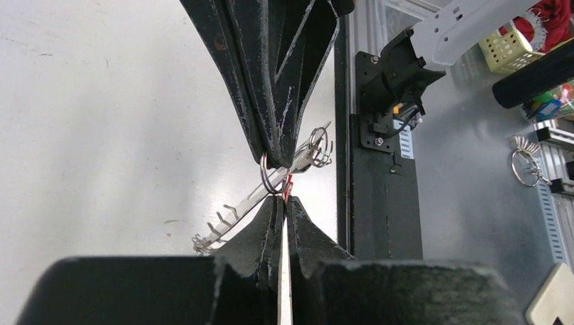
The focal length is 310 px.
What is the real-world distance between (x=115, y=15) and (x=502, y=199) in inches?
29.59

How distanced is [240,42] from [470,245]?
0.578 meters

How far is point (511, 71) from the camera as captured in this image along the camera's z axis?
72.2 centimetres

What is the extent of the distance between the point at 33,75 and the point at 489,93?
841mm

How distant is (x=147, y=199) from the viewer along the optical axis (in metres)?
0.384

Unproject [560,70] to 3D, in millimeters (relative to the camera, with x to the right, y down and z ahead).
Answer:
(536, -181, 598)

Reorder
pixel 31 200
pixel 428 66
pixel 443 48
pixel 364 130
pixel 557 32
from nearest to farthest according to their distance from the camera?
pixel 31 200 → pixel 443 48 → pixel 428 66 → pixel 364 130 → pixel 557 32

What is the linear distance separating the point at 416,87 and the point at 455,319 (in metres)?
0.486

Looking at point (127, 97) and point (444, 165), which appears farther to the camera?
point (444, 165)

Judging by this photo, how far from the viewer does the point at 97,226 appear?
0.356 m

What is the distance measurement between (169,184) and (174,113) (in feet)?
0.330

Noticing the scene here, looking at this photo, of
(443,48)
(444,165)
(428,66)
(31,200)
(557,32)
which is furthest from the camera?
(557,32)

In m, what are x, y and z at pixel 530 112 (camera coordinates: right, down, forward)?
(0.562, -0.114, 0.701)

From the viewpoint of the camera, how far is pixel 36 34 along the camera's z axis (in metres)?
0.400

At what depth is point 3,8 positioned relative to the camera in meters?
0.397

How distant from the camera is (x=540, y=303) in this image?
0.543 metres

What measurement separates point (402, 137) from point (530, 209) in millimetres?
333

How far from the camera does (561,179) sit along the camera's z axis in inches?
26.00

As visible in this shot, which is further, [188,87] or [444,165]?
[444,165]

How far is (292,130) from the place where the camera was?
143 millimetres

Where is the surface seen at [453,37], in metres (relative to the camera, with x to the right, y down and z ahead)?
(0.209, -0.157, 0.386)

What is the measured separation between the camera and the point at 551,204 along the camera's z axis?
2.143 feet

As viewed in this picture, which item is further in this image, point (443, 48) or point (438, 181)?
point (438, 181)
